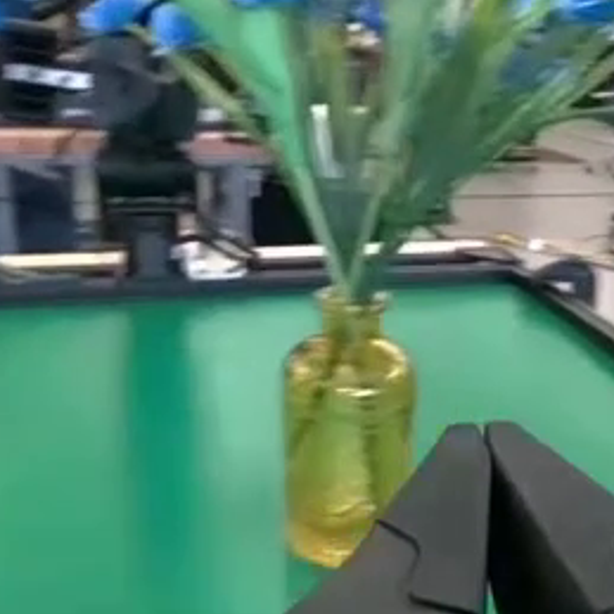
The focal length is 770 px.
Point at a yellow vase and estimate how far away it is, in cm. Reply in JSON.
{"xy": [347, 373], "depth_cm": 34.2}
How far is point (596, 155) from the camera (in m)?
5.683
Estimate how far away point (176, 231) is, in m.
0.724
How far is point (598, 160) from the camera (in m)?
5.653
